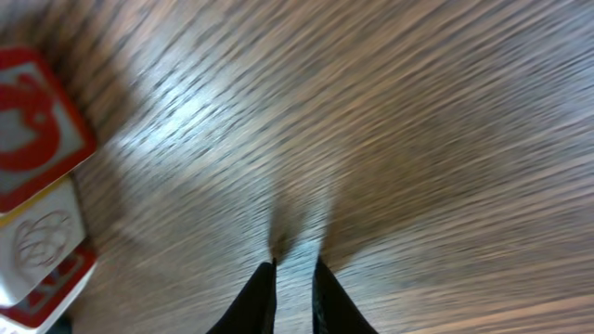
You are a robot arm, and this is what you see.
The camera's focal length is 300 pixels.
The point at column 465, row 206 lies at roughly 7.2 centimetres from the camera.
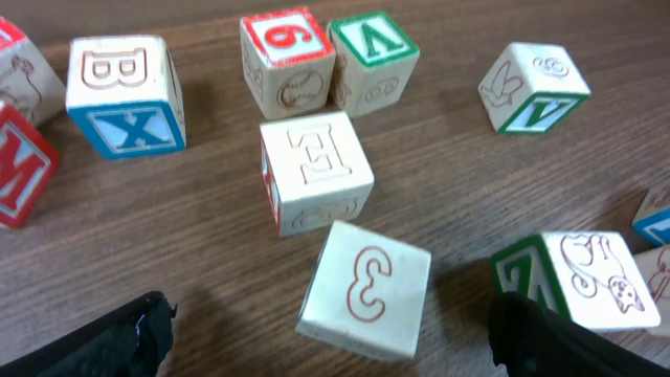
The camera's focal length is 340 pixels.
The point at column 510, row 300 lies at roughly 9.0 centimetres from the camera.
